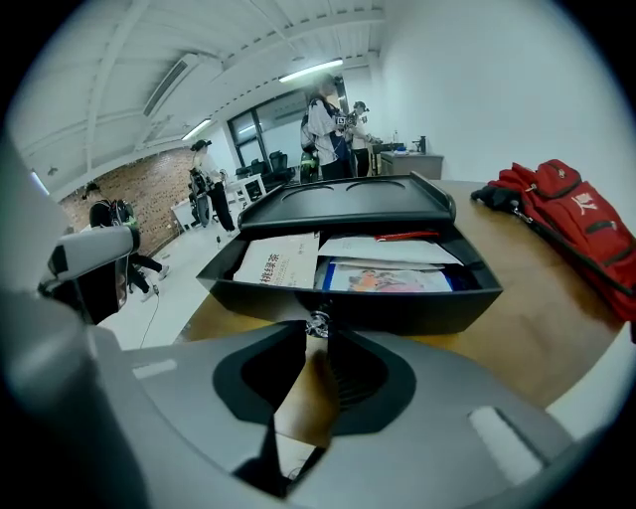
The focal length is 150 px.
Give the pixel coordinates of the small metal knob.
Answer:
[318, 324]

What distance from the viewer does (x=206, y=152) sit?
1.647 meters

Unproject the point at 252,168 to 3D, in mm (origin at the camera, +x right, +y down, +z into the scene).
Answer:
(-1787, -2210, 3574)

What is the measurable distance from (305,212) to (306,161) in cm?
143.3

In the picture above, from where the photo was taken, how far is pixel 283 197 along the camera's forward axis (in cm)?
23.7

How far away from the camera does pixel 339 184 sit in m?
0.236

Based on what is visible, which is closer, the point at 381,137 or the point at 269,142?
the point at 381,137

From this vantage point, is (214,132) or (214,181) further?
(214,132)

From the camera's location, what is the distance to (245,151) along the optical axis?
3.591 metres

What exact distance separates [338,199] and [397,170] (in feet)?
4.205

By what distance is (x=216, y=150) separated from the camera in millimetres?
3508

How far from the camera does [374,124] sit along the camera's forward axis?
242.8 cm

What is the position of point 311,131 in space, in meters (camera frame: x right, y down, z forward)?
(-0.071, -1.096, 1.177)

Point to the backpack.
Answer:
(566, 214)

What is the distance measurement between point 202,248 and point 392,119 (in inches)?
153.87

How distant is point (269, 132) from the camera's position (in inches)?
126.17

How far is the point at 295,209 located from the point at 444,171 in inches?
58.03

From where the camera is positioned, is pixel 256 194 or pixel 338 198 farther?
pixel 256 194

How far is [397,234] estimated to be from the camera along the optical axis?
0.470ft
